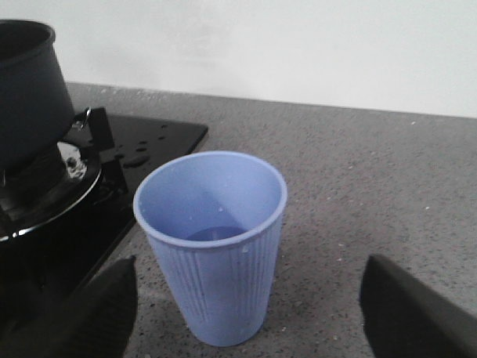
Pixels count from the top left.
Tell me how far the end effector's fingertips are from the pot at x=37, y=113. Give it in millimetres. Around 276 mm, I'd say.
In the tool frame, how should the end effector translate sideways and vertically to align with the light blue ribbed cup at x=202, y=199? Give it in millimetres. The sideways and vertical offset from the gripper's axis to the light blue ribbed cup at x=202, y=199 is 32 mm left and 28 mm down.
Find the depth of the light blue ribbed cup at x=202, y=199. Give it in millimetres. Its depth is about 248 mm.
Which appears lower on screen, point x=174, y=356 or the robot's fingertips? In the picture, point x=174, y=356 appears lower than the robot's fingertips.
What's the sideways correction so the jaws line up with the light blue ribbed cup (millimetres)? 32 mm left to line up with the light blue ribbed cup.
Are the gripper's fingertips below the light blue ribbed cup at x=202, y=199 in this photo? Yes.
